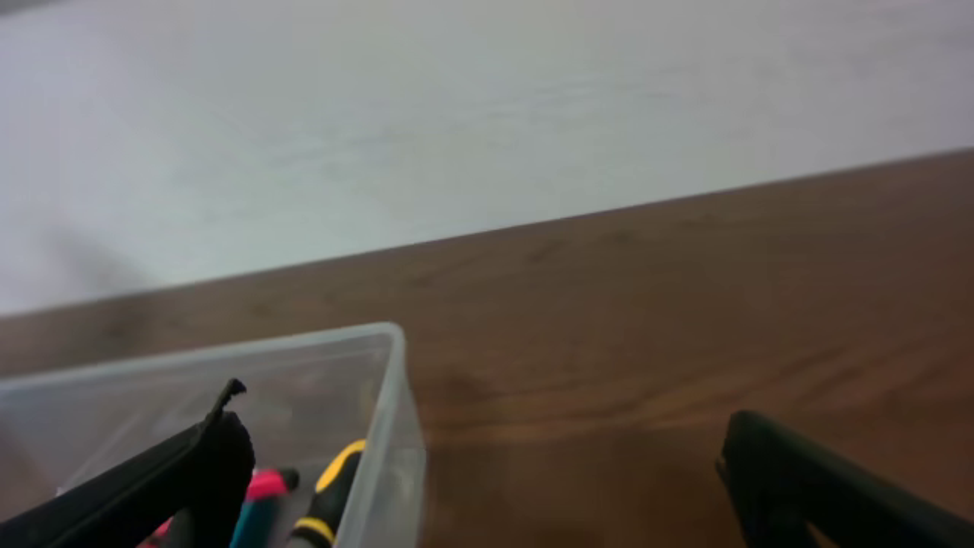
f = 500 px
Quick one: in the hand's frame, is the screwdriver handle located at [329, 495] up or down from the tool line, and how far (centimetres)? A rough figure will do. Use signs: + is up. -16
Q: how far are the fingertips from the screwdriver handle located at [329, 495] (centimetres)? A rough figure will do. 22
